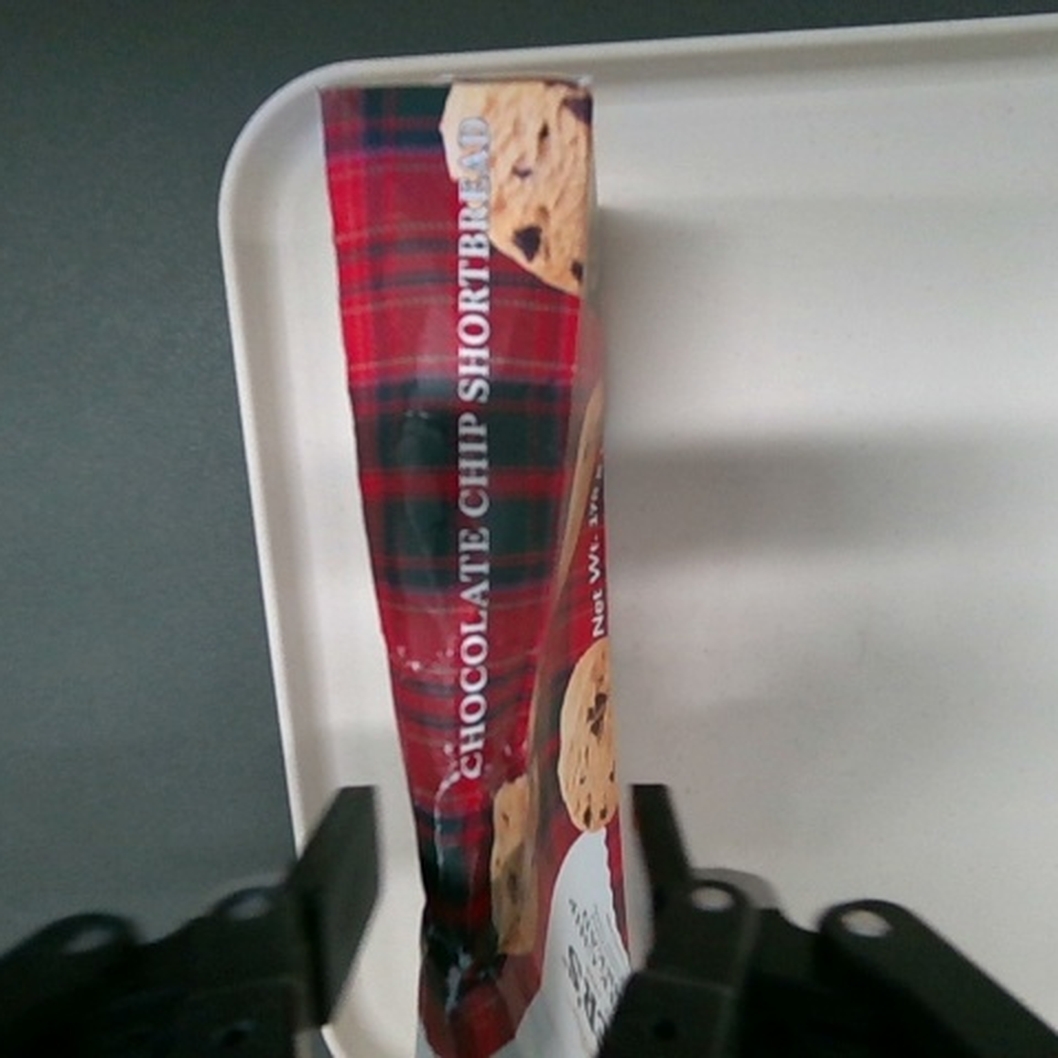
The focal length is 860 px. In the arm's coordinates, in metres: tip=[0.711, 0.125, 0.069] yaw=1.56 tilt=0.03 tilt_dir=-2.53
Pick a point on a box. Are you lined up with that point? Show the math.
Box: at (486, 530)
Where the gripper would land: (493, 814)
Offset right in the image: about 0.005 m
Offset up in the image: about 0.062 m
Image right, in the arm's axes = (cos(yaw), sin(yaw)) = (cos(1.56), sin(1.56)) = (0.011, 1.000)
Image up, in the arm's axes = (-sin(yaw), cos(yaw)) = (-1.000, 0.011)
Move = offset right * image right + offset up * image up = 0.005 * (0.011, 1.000) + 0.062 * (-1.000, 0.011) = (-0.062, 0.006) m
Target = tip + move = (0.711, 0.125) + (-0.062, 0.006) = (0.649, 0.131) m
Length of the move = sqrt((-0.062)^2 + 0.006^2) = 0.062 m
Lined up (within 0.02 m)? 0.062 >= 0.02, so no
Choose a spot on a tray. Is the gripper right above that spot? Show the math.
Tray: at (904, 552)
Where the gripper would land: (493, 814)
Offset right in the image: about 0.091 m
Offset up in the image: about 0.045 m
Image right, in the arm's axes = (cos(yaw), sin(yaw)) = (cos(1.56), sin(1.56)) = (0.011, 1.000)
Image up, in the arm's axes = (-sin(yaw), cos(yaw)) = (-1.000, 0.011)
Move = offset right * image right + offset up * image up = 0.091 * (0.011, 1.000) + 0.045 * (-1.000, 0.011) = (-0.044, 0.091) m
Target = tip + move = (0.711, 0.125) + (-0.044, 0.091) = (0.667, 0.216) m
Length of the move = sqrt((-0.044)^2 + 0.091^2) = 0.101 m
Lined up (within 0.02 m)? 0.101 >= 0.02, so no
